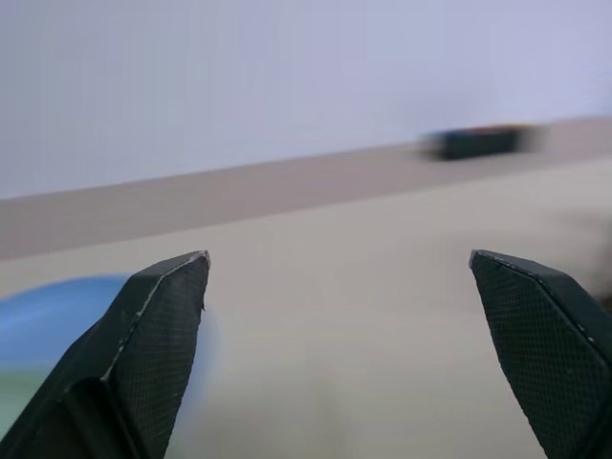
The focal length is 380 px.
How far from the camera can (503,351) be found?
0.086 meters

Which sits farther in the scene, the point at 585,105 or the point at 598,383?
the point at 585,105

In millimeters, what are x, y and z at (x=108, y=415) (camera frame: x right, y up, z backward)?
(-31, -29, -58)

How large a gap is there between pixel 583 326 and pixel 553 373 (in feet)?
0.039

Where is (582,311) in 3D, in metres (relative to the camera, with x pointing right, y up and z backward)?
(0.048, -0.014, -0.065)

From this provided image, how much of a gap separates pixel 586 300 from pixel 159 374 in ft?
0.259

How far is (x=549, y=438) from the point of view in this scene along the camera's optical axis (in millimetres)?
69

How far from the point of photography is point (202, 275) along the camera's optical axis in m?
0.095

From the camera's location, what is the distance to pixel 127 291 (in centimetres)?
7.0

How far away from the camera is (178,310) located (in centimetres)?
7.9

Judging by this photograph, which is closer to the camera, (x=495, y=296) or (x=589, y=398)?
(x=589, y=398)

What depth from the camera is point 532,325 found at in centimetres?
7.4

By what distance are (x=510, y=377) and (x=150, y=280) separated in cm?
7.9

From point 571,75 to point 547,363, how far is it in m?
0.989

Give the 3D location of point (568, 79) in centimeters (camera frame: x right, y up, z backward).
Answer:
(57.3, 33.2, -81.7)

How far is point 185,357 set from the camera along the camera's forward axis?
0.269 feet

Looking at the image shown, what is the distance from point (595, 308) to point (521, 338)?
0.054 ft

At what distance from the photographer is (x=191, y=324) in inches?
3.41

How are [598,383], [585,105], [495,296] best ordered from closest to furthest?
[598,383] → [495,296] → [585,105]

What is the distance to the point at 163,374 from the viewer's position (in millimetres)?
71

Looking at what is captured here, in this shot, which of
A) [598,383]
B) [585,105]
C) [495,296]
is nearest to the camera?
[598,383]

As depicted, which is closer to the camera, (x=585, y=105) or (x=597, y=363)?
(x=597, y=363)
